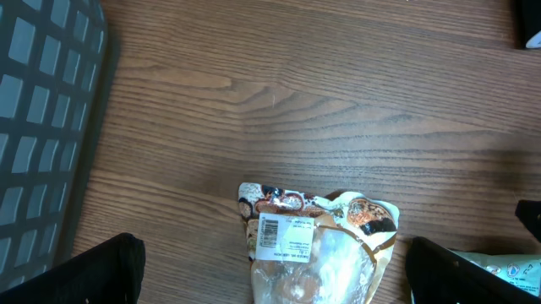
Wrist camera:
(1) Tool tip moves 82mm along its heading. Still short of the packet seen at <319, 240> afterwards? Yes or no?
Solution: yes
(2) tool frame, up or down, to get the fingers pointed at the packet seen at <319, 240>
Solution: down
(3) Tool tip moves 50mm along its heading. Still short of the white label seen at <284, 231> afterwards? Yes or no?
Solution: yes
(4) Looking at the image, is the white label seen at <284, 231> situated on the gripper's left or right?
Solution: right
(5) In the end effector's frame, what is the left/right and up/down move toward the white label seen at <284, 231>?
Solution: right 11mm, down 95mm
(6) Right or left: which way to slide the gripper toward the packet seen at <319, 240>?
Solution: right
